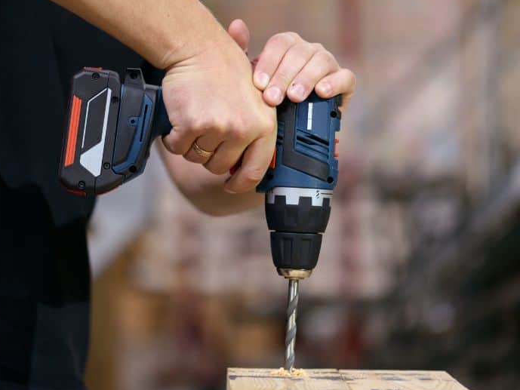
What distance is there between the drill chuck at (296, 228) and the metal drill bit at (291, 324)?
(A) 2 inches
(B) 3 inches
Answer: B
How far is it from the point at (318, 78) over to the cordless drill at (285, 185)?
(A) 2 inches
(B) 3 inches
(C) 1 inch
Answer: B
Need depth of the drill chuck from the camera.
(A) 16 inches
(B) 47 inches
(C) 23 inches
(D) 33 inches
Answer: D
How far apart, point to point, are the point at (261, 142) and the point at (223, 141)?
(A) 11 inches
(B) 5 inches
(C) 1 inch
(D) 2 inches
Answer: C
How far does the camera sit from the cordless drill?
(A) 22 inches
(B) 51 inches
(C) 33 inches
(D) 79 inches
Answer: C
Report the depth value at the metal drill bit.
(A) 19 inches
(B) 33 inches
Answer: B
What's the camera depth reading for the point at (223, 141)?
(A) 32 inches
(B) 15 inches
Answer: A
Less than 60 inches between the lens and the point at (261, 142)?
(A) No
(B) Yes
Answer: B
